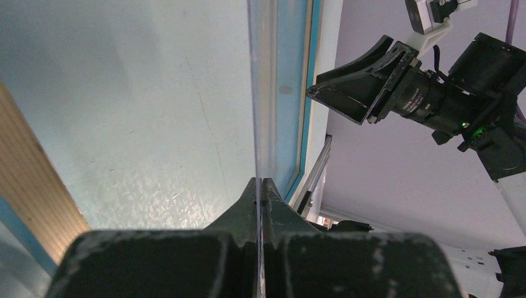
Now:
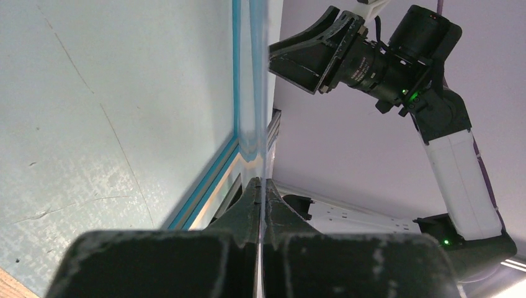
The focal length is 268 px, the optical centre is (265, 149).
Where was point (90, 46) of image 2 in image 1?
[215, 98]
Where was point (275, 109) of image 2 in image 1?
[327, 134]
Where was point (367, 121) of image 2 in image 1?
[423, 145]
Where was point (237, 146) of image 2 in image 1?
[299, 173]
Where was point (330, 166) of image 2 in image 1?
[383, 190]
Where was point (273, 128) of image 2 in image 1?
[325, 152]
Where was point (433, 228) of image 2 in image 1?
[515, 262]
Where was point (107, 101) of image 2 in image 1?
[220, 140]
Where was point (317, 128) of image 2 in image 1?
[370, 152]
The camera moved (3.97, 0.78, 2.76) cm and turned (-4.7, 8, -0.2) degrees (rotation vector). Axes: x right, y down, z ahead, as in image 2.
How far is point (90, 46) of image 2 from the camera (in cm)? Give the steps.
In image 1: (215, 98)
Lens distortion: small
Without the rotation = (215, 98) rotated by (4.7, -8, 0.2) degrees = (174, 72)
Shift in x = 174 − 90 = 84 px
Pixels from centre = 174 − 265 = -91 px
Depth = (focal length × move right − pixels from centre × move ahead) ÷ shift = (268 × 3.97 − (-91) × 2.76) ÷ 84 = (1063.96 − (-251.16)) ÷ 84 = 1315.12 ÷ 84 = 15.7 cm
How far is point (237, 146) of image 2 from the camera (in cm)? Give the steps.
In image 1: (299, 173)
Lens distortion: small
Without the rotation = (299, 173) rotated by (4.7, -8, 0.2) degrees = (261, 151)
Shift in x = 261 − 237 = 24 px
Pixels from centre = 261 − 265 = -4 px
Depth = (focal length × move right − pixels from centre × move ahead) ÷ shift = (268 × 3.97 − (-4) × 2.76) ÷ 24 = (1063.96 − (-11.04)) ÷ 24 = 1075 ÷ 24 = 44.8 cm
